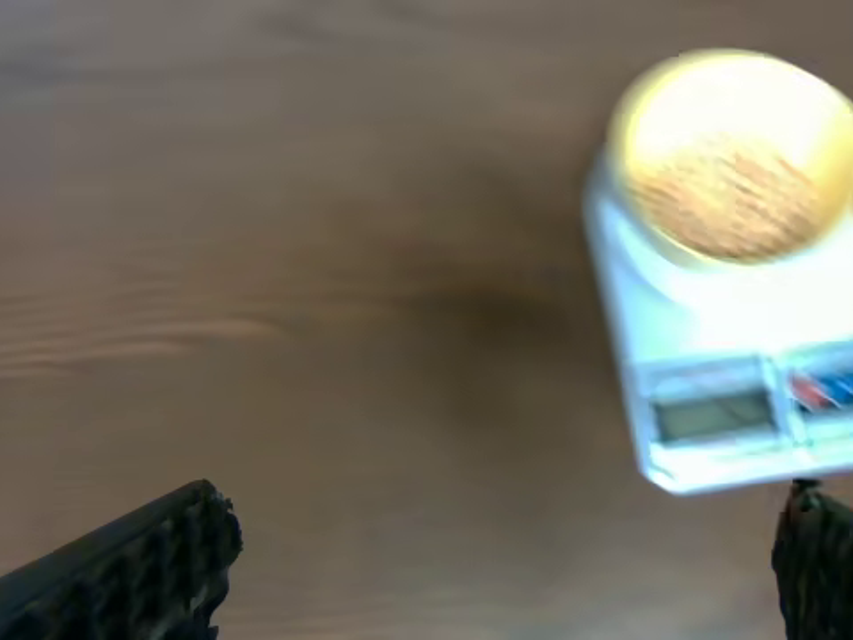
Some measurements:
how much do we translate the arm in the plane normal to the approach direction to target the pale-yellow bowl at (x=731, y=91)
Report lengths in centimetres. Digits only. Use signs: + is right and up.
11.6, 4.7
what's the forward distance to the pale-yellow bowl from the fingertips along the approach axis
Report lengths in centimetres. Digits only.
25.5
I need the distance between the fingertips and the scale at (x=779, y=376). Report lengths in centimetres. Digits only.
24.8
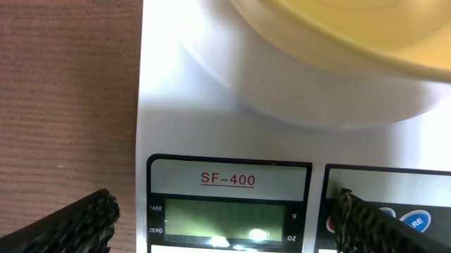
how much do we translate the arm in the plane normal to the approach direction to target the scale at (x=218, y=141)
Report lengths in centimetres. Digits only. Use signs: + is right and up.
-0.3, 2.6
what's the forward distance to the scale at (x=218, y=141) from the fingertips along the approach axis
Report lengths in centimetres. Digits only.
1.0
